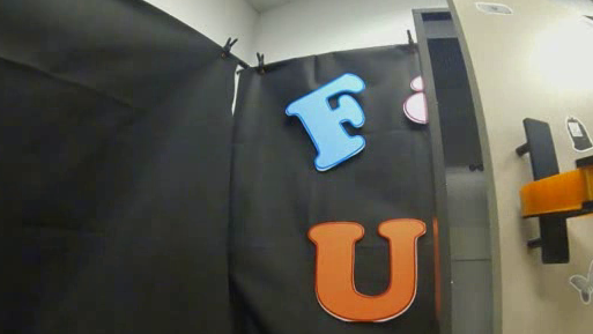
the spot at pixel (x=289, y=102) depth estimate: 125.7 cm
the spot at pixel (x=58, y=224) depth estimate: 71.7 cm
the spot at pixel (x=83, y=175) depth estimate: 79.2 cm
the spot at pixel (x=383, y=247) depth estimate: 89.7 cm
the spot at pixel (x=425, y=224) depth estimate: 88.7 cm
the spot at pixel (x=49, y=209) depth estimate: 70.5 cm
